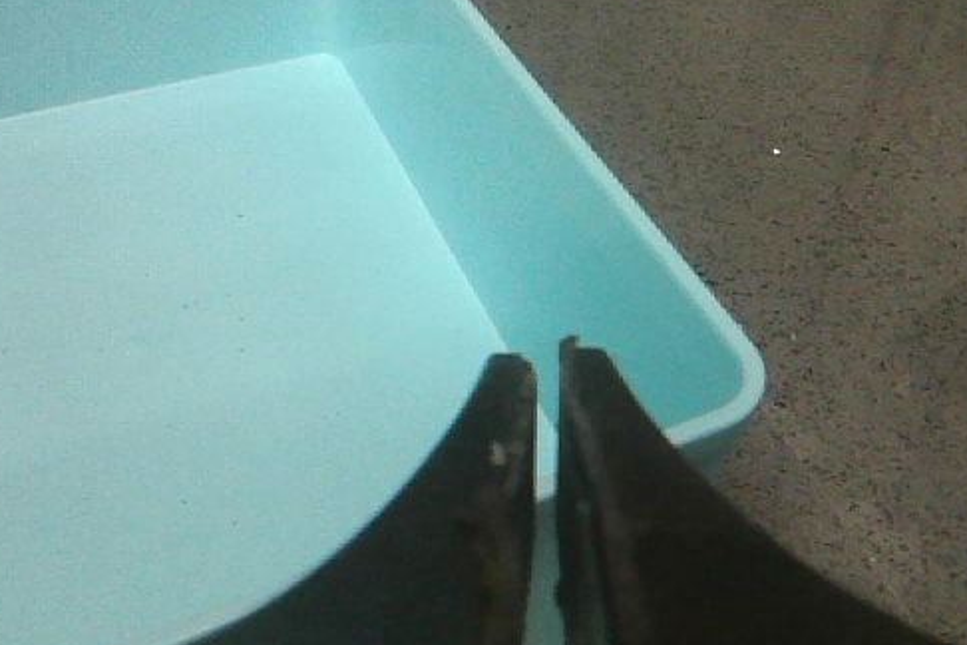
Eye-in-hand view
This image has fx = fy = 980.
Q: Is the blue box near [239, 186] at a distance of less than 0.2 metres from the tips of the gripper fingers? Reply YES or NO.
A: NO
